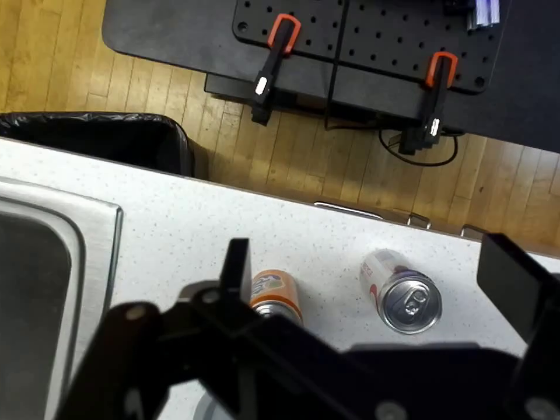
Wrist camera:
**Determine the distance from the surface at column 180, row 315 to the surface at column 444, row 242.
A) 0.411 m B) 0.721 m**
A

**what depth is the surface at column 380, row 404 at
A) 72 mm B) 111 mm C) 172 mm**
A

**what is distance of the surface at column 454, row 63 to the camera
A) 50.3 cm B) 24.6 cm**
A

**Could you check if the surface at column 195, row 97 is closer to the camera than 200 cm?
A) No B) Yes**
B

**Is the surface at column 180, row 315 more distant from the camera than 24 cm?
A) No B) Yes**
A

